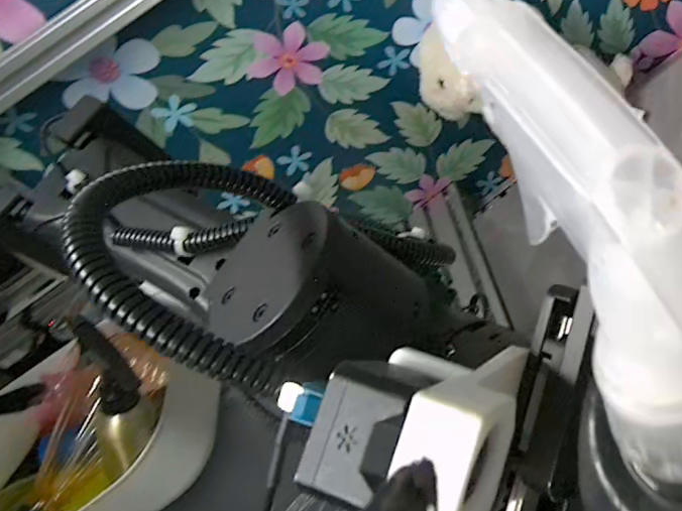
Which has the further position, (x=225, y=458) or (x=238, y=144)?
(x=225, y=458)

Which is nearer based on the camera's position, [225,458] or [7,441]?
[225,458]

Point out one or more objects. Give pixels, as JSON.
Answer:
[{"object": "whitish spray nozzle", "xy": [629, 196]}]

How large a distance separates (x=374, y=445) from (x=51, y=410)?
0.872m

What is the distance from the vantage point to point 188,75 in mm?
753

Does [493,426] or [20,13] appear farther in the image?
[20,13]

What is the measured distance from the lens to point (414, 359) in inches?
9.38

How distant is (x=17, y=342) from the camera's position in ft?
4.485

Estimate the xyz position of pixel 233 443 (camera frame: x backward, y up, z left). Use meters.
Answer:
(-0.901, -0.185, 0.097)

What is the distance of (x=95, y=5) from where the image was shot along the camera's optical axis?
67.3cm

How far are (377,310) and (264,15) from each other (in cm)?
47.9

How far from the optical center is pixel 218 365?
0.976 ft

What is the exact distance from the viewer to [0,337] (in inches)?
53.64

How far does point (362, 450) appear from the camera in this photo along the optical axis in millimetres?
208

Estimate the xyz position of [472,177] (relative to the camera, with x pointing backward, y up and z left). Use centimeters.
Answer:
(-86.9, 8.7, -16.0)

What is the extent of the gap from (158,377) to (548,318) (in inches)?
27.62

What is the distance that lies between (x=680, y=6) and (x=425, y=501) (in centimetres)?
80.5

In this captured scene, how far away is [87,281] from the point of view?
310mm
